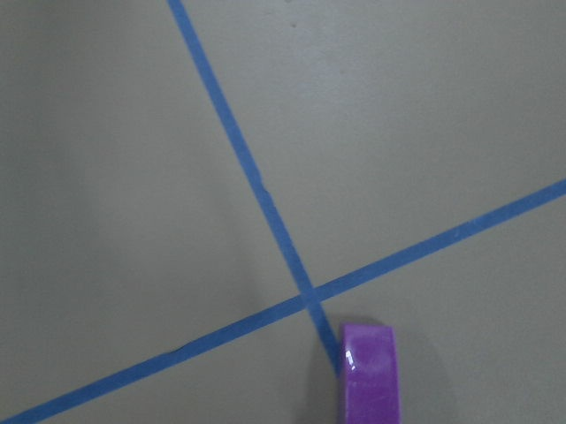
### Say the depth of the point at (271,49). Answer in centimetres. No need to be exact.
Around 35 cm.

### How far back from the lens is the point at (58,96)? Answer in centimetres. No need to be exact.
That's 35 cm.

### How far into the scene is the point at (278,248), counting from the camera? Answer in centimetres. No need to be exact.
It's about 32 cm away.

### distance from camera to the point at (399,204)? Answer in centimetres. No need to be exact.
It's about 33 cm away.

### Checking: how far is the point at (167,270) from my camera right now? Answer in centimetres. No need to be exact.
Estimated at 32 cm.

